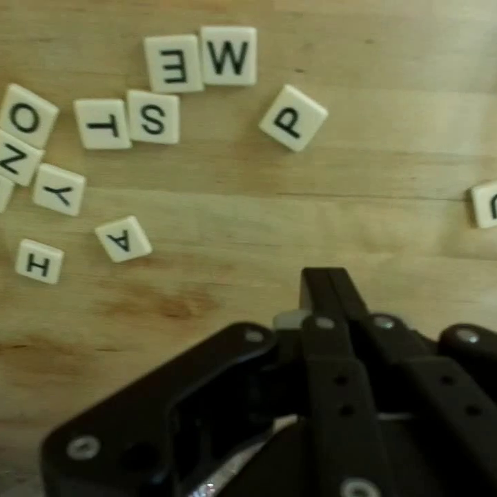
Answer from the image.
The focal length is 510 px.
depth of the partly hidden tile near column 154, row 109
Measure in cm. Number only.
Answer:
18.7
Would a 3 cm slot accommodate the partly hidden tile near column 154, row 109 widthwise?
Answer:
Yes
